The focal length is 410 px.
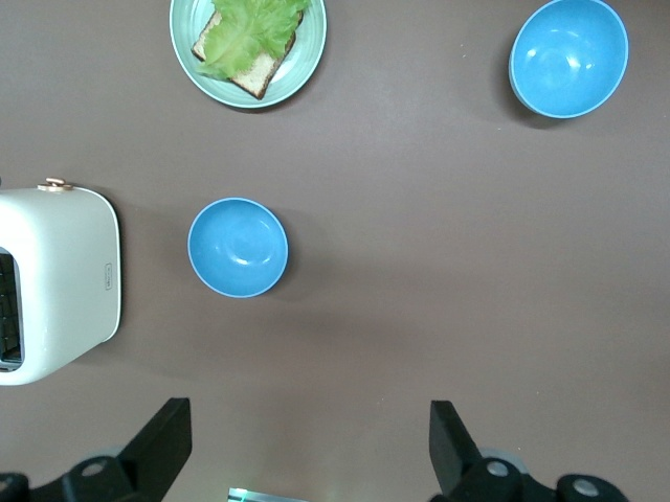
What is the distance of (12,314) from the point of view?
1.594 feet

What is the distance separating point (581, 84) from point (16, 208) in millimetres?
679

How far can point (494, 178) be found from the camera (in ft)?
1.819

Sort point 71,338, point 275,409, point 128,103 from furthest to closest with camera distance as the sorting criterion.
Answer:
point 275,409 > point 128,103 > point 71,338

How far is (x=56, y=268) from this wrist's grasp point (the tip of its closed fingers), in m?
0.430

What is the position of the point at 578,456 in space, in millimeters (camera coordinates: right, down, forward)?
(380, 318, 636)

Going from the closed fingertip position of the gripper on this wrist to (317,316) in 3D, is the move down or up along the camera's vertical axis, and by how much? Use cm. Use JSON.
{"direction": "down", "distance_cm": 2.9}

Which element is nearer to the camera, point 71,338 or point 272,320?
point 71,338

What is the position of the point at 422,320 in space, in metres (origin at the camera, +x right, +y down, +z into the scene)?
(0.125, 0.096, 0.601)

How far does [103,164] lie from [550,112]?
0.609 metres

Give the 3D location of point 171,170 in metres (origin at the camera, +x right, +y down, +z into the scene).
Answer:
(-0.237, -0.120, 0.573)

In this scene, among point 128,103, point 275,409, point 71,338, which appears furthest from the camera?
point 275,409

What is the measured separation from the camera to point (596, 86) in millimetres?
498

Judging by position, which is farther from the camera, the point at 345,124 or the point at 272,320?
the point at 272,320

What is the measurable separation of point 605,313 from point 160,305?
0.661m

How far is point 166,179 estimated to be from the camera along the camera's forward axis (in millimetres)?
576

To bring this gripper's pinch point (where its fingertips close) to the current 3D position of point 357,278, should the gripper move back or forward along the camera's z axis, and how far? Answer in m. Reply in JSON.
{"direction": "forward", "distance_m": 0.428}

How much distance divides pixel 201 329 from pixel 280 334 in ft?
0.399

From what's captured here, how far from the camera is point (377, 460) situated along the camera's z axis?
65.5 centimetres

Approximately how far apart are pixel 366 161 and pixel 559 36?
0.284 meters

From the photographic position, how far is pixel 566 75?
1.683 ft

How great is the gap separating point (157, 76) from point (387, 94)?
31.3 cm

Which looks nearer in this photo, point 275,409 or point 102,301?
point 102,301

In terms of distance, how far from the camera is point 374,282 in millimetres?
593

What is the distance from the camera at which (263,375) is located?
0.633m

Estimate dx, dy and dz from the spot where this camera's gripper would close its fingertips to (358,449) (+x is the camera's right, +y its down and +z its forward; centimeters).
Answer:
(4.3, 25.1, 48.8)

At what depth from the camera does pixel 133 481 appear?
11.0 cm
